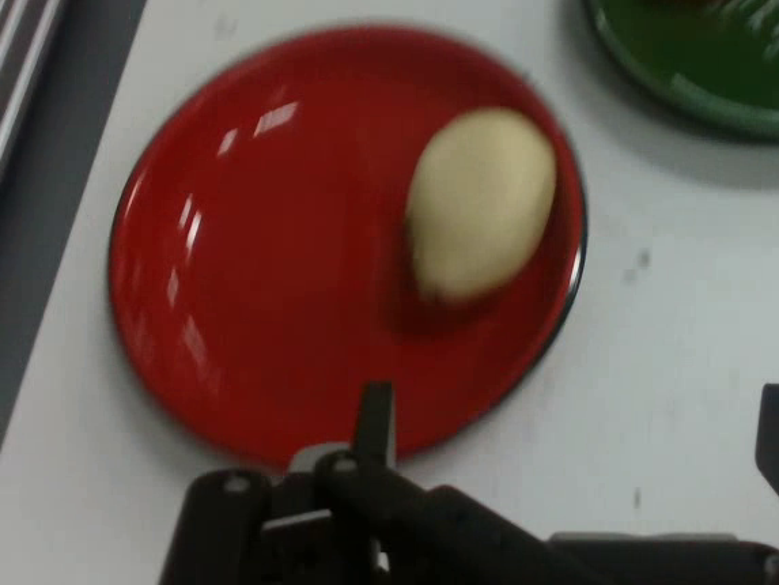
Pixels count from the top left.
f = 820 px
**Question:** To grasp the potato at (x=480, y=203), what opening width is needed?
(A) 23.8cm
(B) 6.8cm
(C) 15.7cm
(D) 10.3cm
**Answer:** (B) 6.8cm

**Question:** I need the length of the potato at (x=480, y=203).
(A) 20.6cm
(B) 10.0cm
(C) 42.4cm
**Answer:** (B) 10.0cm

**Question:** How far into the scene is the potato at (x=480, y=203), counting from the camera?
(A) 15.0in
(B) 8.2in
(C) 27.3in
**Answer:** (A) 15.0in

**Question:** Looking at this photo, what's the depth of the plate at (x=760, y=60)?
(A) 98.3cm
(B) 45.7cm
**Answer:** (B) 45.7cm

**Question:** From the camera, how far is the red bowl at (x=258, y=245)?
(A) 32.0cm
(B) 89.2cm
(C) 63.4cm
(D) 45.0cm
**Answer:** (D) 45.0cm

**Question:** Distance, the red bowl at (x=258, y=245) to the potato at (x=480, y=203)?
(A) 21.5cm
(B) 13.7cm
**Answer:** (B) 13.7cm

